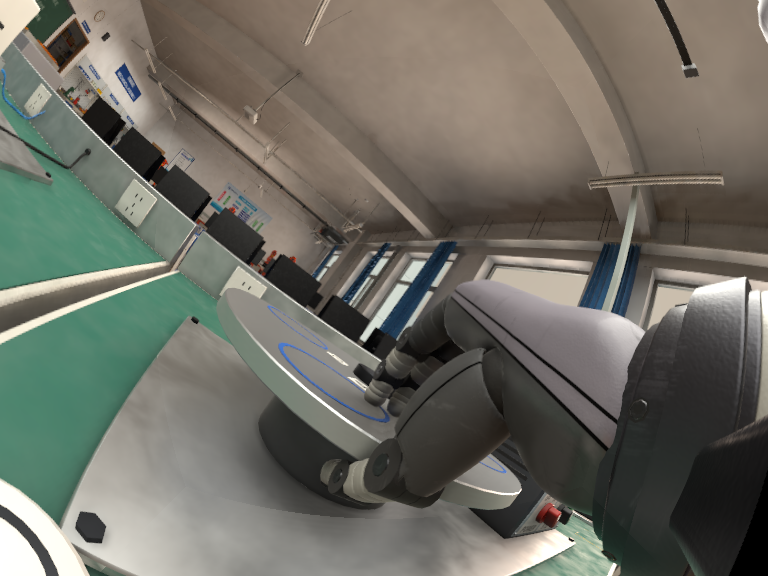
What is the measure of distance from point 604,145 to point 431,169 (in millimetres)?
3071

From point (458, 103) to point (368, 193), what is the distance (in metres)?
4.059

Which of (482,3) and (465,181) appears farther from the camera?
(465,181)

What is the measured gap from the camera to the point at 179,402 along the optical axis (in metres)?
0.155

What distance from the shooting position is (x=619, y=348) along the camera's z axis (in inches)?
1.70

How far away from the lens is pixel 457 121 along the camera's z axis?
3.296m

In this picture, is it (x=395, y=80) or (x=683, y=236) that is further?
(x=395, y=80)

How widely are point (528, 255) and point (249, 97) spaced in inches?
273.24

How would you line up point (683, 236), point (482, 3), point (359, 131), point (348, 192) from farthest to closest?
point (348, 192), point (359, 131), point (683, 236), point (482, 3)

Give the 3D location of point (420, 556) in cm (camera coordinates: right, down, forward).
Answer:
(2.6, 19.2, 14.7)

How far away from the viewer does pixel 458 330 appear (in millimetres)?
103

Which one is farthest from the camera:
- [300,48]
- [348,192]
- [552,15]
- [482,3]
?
[348,192]

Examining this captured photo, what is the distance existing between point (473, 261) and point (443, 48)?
3.227m

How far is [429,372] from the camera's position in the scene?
0.169 m

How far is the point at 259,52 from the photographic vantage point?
3.630m

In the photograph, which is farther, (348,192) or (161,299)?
(348,192)

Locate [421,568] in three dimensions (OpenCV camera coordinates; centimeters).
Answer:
(2.5, 18.8, 13.2)

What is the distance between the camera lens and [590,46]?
1.389 metres

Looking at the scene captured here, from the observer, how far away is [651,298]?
2190mm

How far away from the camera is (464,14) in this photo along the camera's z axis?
1856 mm

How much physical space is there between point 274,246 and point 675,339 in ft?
42.005

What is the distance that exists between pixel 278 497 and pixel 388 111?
15.226 feet

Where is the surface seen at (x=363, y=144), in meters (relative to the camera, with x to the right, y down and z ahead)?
(-0.362, -2.531, 4.756)
